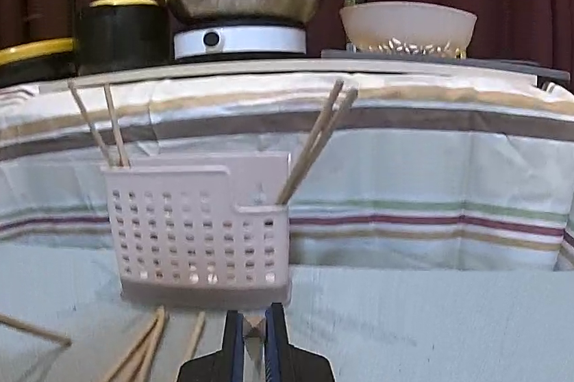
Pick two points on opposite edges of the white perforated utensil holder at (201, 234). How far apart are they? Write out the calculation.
Physical size ≈ 18.3 cm
Opposite edges: (111, 230), (288, 230)
Size in pixels = 288 - 111 = 177 px
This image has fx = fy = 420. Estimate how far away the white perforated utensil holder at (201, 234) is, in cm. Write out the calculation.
Depth = focal length × physical size / size in pixels = 420 × 18.3 / 177 = 43.4 cm
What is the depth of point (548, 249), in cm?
47.6
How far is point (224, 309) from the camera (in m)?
0.424
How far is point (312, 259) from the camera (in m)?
0.604
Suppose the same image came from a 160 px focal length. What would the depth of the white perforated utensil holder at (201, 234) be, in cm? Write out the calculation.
Depth = focal length × physical size / size in pixels = 160 × 18.3 / 177 = 16.5 cm
